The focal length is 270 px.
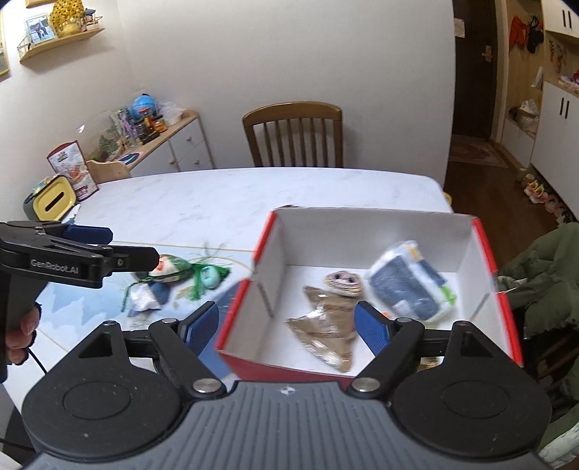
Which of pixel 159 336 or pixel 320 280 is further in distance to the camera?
pixel 320 280

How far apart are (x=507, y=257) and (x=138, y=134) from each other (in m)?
2.142

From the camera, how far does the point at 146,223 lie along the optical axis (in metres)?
0.605

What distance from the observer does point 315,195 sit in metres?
0.572

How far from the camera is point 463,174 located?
1883 mm

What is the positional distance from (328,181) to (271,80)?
0.821 meters

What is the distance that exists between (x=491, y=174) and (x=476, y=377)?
260.2 centimetres

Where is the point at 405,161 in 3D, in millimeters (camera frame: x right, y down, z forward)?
(603, -410, 1250)

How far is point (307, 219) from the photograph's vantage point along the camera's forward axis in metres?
0.365

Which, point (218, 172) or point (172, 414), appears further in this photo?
point (218, 172)

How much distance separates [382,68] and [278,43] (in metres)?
0.481

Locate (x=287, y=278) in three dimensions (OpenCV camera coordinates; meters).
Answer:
(0.001, 0.057, 0.413)

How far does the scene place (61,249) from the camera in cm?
12.4

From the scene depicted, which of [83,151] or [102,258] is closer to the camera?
[102,258]

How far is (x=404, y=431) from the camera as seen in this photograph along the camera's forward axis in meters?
0.040

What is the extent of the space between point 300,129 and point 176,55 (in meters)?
0.776

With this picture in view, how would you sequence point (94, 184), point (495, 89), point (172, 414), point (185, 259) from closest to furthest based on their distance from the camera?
point (172, 414) < point (185, 259) < point (94, 184) < point (495, 89)

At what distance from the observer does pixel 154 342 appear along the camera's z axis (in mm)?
77

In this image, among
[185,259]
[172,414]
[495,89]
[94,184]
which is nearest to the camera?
[172,414]

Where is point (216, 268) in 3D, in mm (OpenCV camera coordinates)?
(-118, 44, 438)

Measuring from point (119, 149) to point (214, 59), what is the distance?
627 millimetres

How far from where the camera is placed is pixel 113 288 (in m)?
0.453

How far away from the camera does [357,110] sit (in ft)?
3.729
